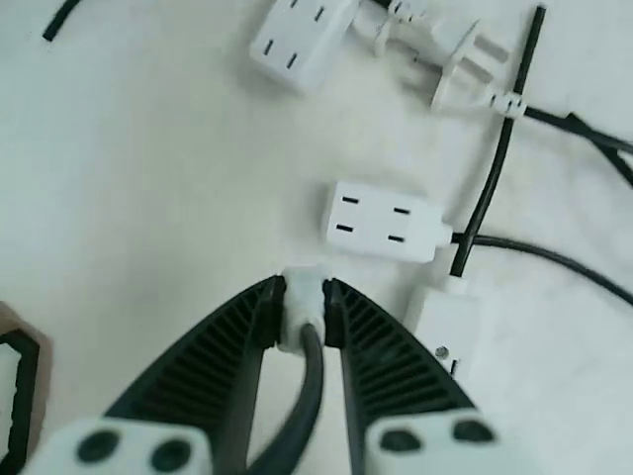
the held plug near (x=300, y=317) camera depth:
123 millimeters
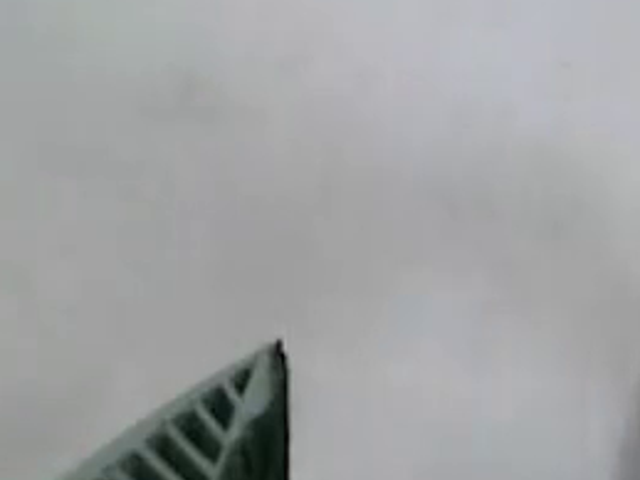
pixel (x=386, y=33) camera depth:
169 millimeters
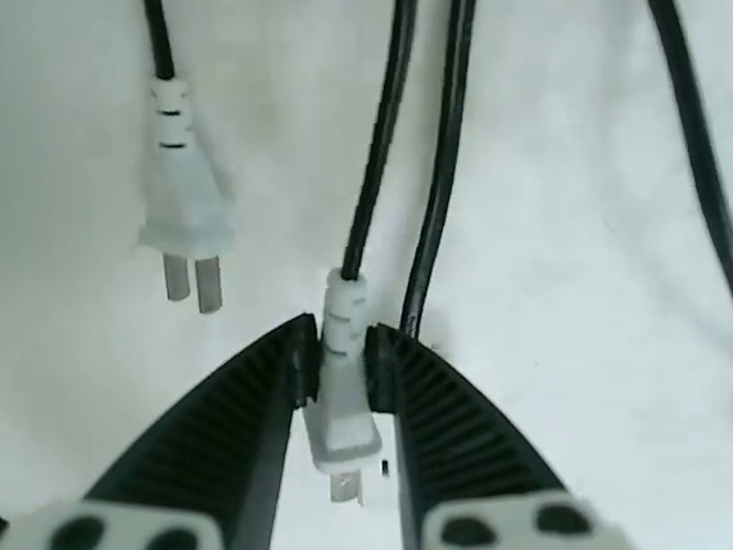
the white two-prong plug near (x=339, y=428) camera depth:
128 millimeters
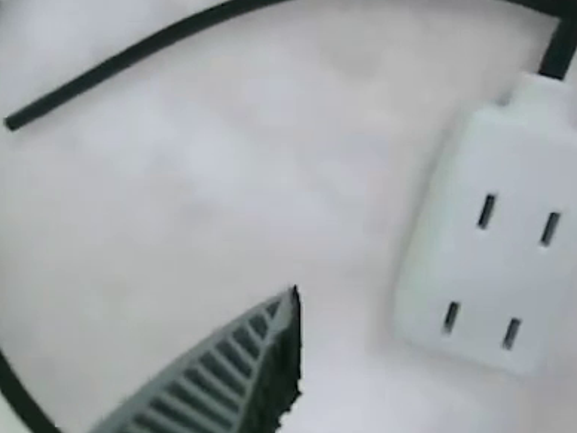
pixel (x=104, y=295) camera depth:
157 millimeters
